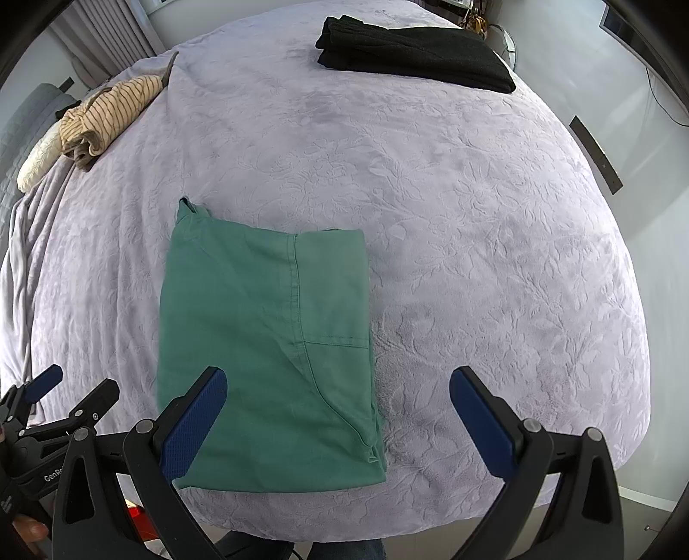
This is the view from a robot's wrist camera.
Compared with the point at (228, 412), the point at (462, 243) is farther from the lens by 5.8 cm.
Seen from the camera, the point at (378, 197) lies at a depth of 33.0 cm.
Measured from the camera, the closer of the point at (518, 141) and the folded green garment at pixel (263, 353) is the folded green garment at pixel (263, 353).
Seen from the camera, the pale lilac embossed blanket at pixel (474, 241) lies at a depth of 29.6 cm.
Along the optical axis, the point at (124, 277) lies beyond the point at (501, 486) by 15.1 cm.
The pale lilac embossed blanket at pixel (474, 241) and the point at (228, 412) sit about 34.6 cm from each other.
